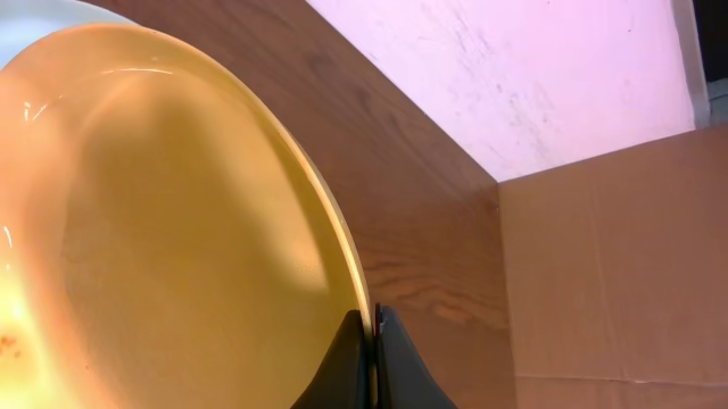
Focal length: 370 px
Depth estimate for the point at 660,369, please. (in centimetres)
approximately 55.9 centimetres
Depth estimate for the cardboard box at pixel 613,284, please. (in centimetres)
approximately 63.8 centimetres
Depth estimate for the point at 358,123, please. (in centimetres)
approximately 52.0 centimetres
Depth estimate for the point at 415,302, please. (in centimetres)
approximately 50.9 centimetres
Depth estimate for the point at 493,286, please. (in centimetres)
approximately 70.6 centimetres
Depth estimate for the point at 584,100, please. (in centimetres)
approximately 61.9 centimetres
